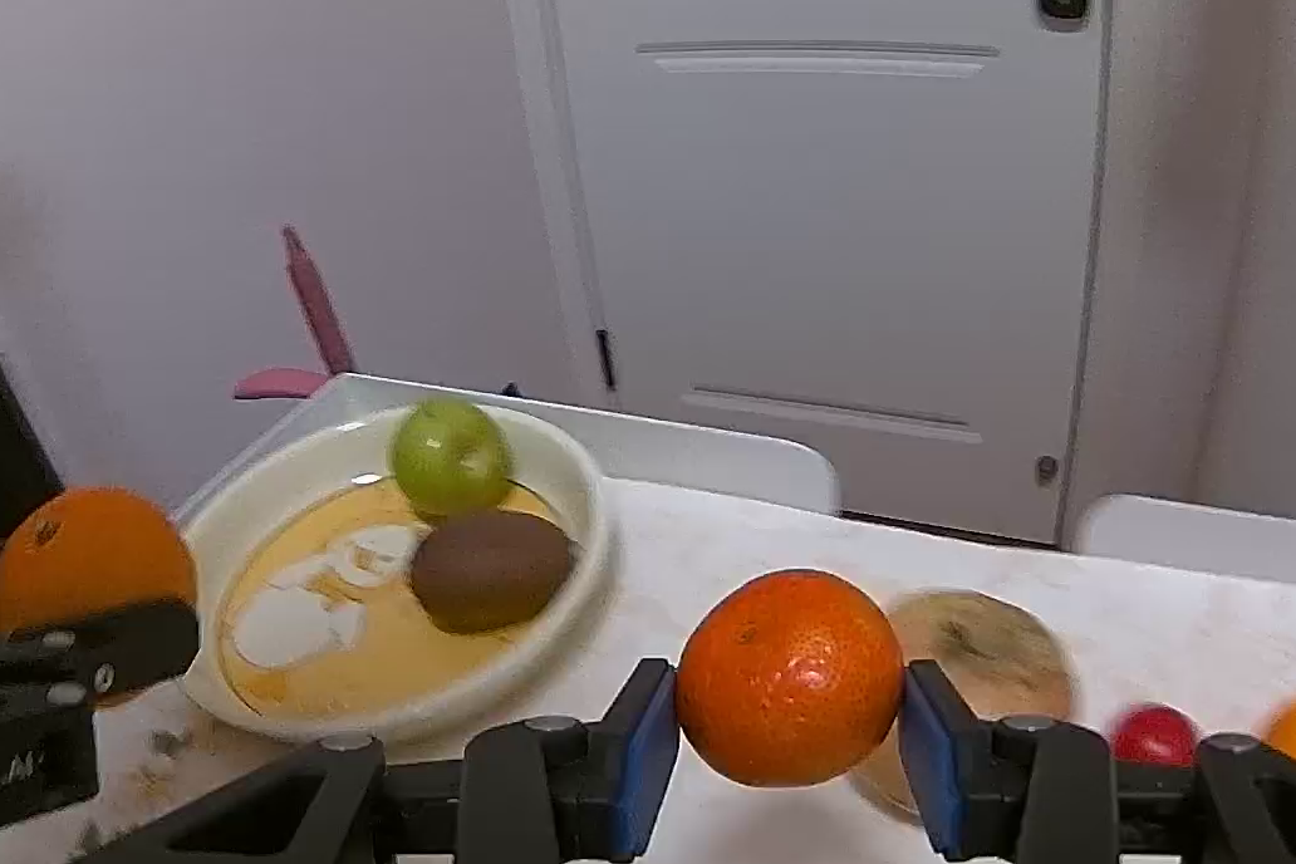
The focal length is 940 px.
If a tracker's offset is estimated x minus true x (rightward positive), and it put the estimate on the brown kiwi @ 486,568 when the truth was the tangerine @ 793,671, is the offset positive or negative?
negative
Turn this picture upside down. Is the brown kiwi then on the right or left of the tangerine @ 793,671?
right
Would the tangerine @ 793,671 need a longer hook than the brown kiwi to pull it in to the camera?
no
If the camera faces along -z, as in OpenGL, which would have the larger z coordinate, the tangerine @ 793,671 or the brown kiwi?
the tangerine
